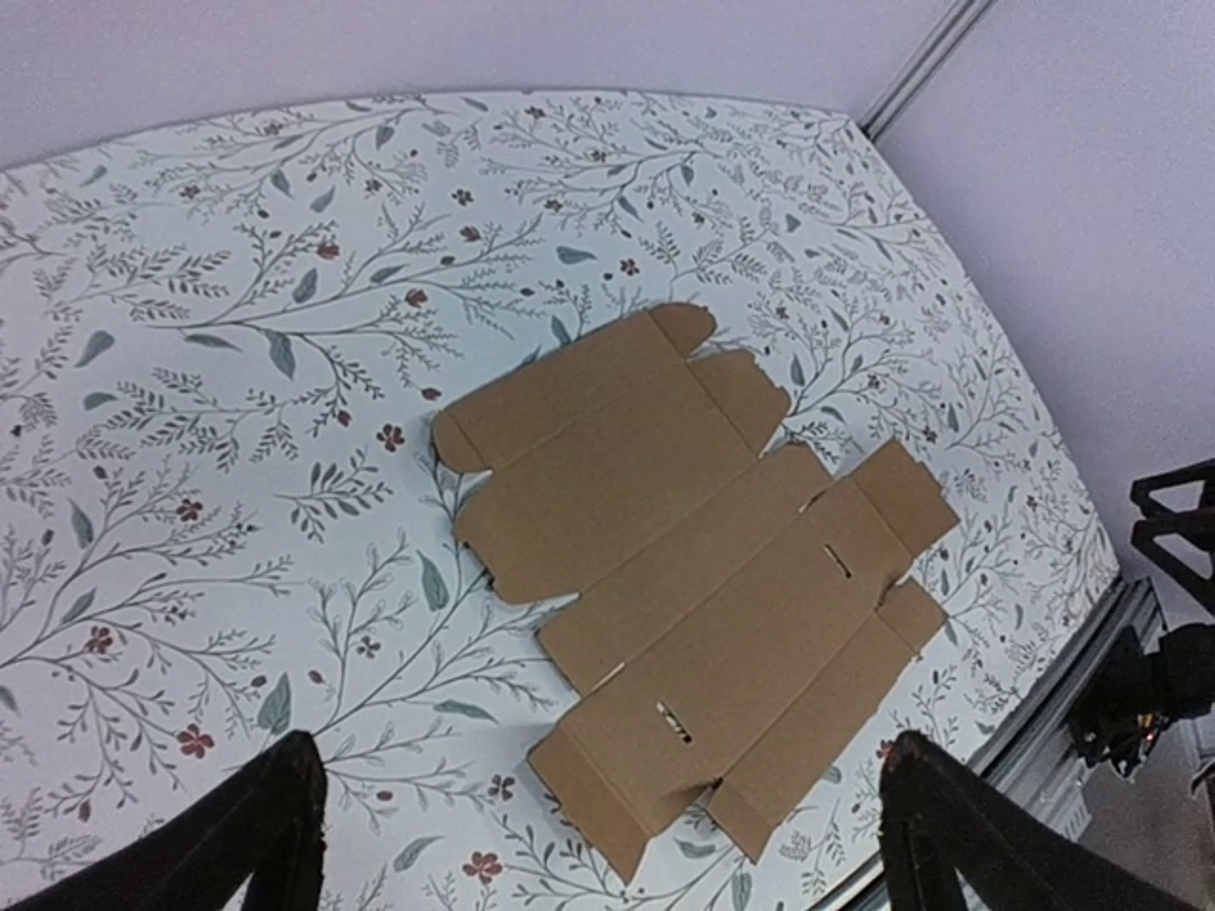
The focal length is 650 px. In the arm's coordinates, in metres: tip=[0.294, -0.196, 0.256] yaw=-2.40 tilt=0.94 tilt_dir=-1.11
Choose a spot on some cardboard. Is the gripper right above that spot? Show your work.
Cardboard: at (735, 634)
Spot straight below the gripper: (428, 747)
Offset right in the picture ≈ 0.186 m
Offset up in the picture ≈ 0.074 m
Picture right, in the arm's axes = (cos(yaw), sin(yaw)) = (cos(-2.40), sin(-2.40)) = (-0.737, -0.675)
Picture up, in the arm's axes = (-sin(yaw), cos(yaw)) = (0.675, -0.737)
Move = offset right · picture right + offset up · picture up = 0.186 · (-0.737, -0.675) + 0.074 · (0.675, -0.737) = (-0.087, -0.180) m
Target = tip + move = (0.294, -0.196) + (-0.087, -0.180) = (0.207, -0.376) m
Length of the move = √((-0.087)² + (-0.180)²) = 0.200 m
Lined up (within 0.02 m)? 0.200 ≥ 0.02, so no
